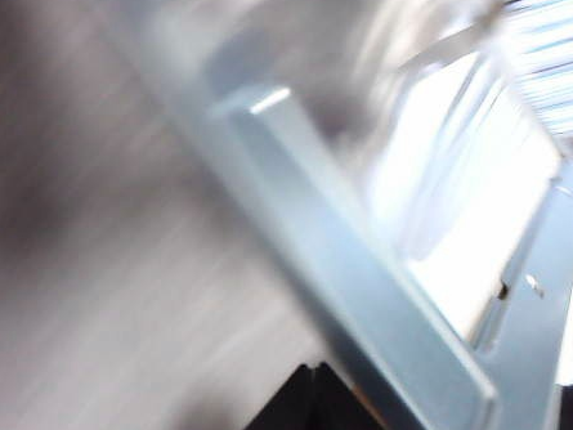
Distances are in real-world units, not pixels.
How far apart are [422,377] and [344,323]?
30mm

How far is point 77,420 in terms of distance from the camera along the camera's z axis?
163 mm

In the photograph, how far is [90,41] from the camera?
0.19 metres

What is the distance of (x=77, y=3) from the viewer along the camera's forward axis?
18.9 cm

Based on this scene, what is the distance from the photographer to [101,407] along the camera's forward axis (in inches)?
6.70

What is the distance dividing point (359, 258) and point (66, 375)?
0.10 metres

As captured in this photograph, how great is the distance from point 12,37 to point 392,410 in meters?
0.15

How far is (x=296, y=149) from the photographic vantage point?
22.7 centimetres

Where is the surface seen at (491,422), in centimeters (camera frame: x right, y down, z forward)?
(6.9, 7.0, 19.3)

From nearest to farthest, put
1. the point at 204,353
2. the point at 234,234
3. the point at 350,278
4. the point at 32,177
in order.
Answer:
1. the point at 32,177
2. the point at 350,278
3. the point at 204,353
4. the point at 234,234

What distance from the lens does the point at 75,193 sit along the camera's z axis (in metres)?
0.17

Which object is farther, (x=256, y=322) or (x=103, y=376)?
(x=256, y=322)

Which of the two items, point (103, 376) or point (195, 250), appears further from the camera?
point (195, 250)

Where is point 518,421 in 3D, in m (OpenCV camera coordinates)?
(0.086, 0.077, 0.211)

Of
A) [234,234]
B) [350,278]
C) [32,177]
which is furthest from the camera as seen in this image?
[234,234]

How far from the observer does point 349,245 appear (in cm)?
19.9

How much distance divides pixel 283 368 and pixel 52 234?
0.399 ft

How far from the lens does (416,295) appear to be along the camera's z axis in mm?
210

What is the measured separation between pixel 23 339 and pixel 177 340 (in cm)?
5.6

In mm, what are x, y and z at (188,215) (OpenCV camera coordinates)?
(-36, 0, 215)

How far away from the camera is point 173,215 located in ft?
0.69

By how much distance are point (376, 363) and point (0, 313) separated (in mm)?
102

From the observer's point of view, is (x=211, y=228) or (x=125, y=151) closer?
(x=125, y=151)
